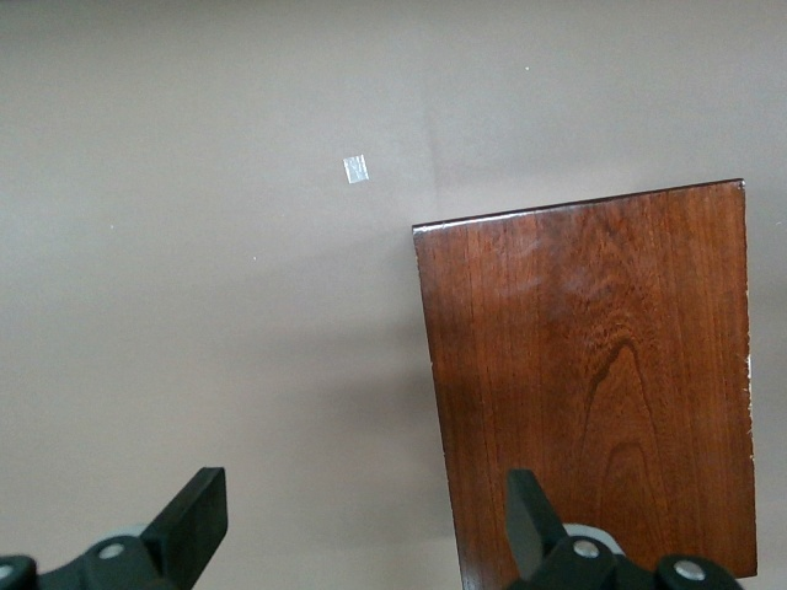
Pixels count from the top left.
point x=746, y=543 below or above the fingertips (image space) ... below
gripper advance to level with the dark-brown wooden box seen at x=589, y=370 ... 22 centimetres
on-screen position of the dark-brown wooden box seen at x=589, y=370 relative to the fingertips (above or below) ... above
